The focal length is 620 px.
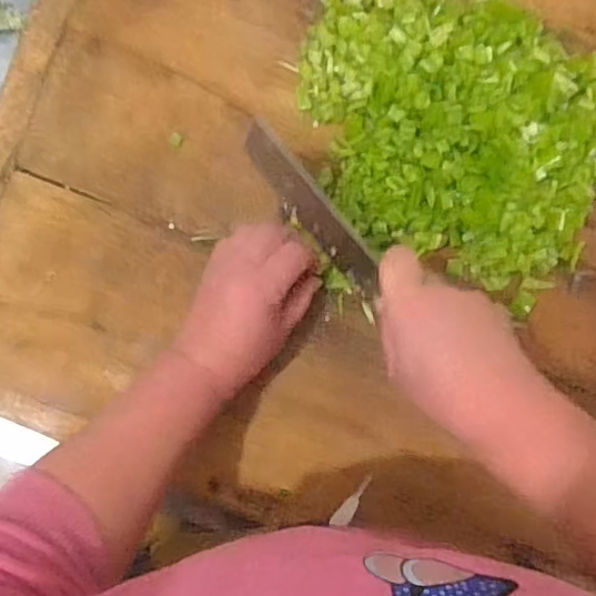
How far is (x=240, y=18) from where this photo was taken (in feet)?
1.588

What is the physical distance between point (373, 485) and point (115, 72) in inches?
14.66

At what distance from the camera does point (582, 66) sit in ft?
1.592

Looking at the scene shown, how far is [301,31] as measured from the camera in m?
0.487

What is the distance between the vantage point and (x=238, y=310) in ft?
1.344

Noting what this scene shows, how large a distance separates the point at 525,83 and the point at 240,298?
256mm

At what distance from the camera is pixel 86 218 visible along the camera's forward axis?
472 mm

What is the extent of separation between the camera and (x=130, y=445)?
1.171 ft

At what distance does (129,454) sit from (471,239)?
298 millimetres

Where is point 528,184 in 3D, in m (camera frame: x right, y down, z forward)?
(0.164, -0.080, 0.466)

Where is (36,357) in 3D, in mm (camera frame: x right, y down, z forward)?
(-207, 47, 467)

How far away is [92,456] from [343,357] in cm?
21.5

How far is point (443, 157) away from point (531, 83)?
0.257 ft

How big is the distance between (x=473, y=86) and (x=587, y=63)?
0.095 meters

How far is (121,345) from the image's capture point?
0.469 metres

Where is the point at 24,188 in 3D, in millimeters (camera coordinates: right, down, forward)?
(-213, -85, 469)

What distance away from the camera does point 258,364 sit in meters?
0.417

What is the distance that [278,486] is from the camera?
0.466m
